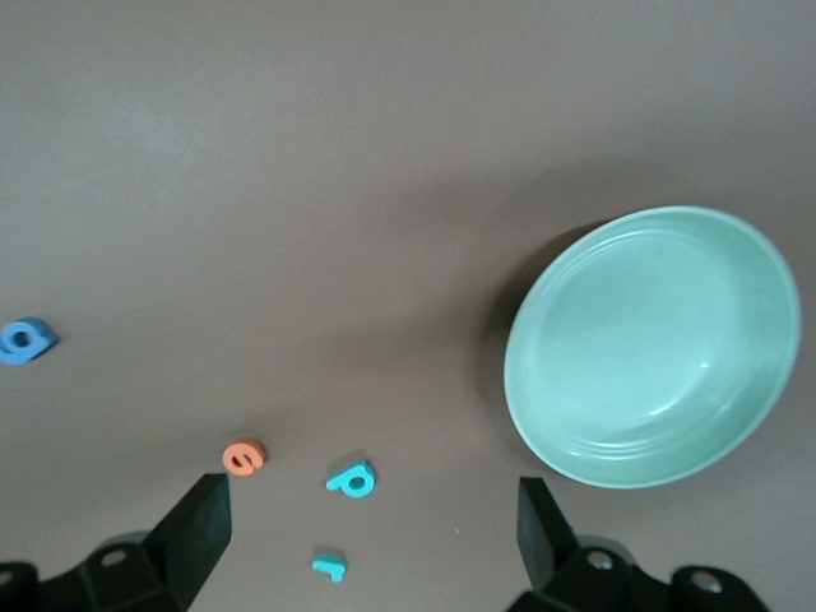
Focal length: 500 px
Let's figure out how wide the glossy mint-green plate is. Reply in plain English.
My estimate is 0.199 m.
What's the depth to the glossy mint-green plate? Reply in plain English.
0.342 m from the camera.
